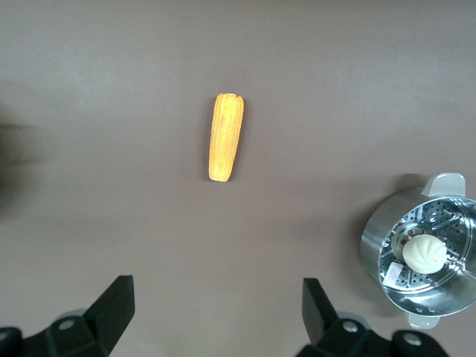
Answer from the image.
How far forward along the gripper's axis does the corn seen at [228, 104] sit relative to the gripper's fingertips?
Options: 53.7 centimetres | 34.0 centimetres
34.0 centimetres

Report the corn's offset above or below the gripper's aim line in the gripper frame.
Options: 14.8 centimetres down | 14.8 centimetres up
14.8 centimetres up

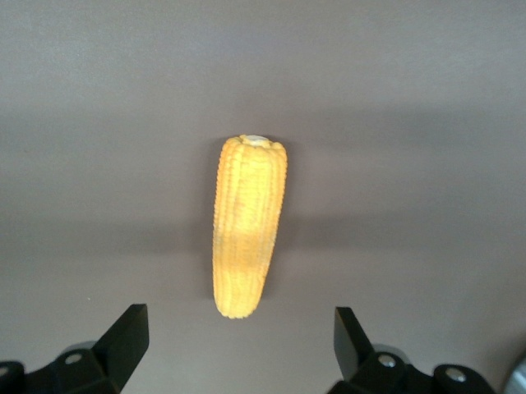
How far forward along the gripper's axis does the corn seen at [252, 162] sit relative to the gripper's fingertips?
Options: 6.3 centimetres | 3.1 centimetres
6.3 centimetres

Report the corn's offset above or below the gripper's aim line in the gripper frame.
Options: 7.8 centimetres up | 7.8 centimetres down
7.8 centimetres up

